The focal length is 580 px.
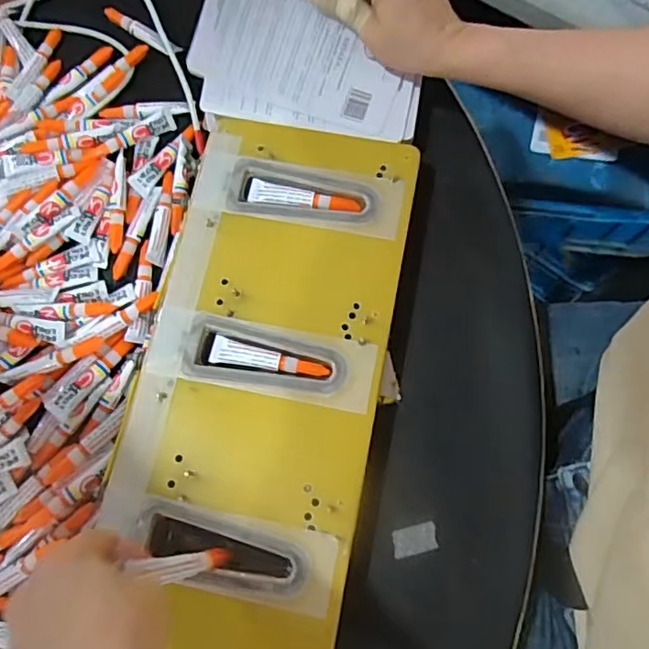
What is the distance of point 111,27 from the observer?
1.739 feet

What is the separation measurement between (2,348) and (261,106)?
281 millimetres

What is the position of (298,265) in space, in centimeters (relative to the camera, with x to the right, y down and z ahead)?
(-2.0, -4.4, 43.0)

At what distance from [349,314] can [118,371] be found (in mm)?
180

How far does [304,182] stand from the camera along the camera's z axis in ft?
1.48

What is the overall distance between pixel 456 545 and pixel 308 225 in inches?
9.92

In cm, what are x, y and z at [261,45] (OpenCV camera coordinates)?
(-5.0, -21.9, 45.3)

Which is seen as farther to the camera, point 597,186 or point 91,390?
point 597,186

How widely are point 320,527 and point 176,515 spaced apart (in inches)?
3.77

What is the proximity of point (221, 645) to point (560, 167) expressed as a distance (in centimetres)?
74.1

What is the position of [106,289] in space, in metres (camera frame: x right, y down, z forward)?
(-0.176, -0.028, 0.458)

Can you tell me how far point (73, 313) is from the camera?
44.0 centimetres

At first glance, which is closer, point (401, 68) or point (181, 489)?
point (181, 489)

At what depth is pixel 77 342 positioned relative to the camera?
43.5 cm

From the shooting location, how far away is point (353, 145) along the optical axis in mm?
457

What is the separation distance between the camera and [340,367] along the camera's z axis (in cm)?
40.8

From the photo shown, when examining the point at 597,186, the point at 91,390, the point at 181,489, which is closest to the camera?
the point at 181,489

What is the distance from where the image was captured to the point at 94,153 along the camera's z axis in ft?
1.59

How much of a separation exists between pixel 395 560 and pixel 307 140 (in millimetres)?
319

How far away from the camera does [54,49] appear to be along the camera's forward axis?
1.704 feet

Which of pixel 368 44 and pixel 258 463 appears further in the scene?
pixel 368 44

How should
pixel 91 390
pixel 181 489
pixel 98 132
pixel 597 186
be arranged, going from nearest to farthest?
pixel 181 489
pixel 91 390
pixel 98 132
pixel 597 186

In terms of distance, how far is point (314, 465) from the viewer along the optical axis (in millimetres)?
392
